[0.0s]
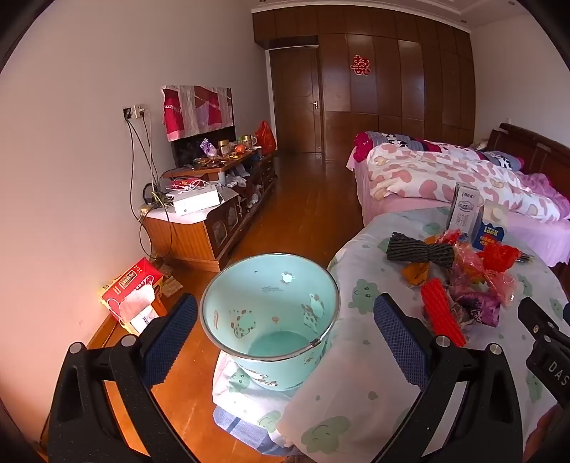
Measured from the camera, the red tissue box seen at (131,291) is 81.6 centimetres away.
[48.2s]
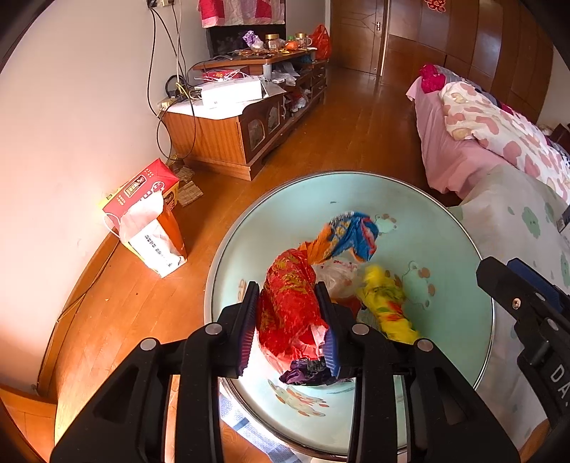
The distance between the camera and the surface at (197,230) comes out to 90.7 centimetres.
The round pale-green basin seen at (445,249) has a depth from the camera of 16.8 centimetres.
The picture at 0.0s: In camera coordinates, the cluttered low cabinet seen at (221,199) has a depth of 111.5 centimetres.
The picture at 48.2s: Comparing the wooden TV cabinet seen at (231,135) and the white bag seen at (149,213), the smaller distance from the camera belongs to the white bag.
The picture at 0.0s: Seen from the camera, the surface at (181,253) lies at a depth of 124.4 centimetres.
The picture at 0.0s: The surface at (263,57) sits 295.6 centimetres from the camera.
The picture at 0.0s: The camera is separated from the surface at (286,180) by 263.6 centimetres.
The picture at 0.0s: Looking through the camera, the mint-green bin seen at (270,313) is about 48.9 centimetres away.
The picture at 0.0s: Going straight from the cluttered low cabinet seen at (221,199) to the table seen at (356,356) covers 103.9 centimetres.
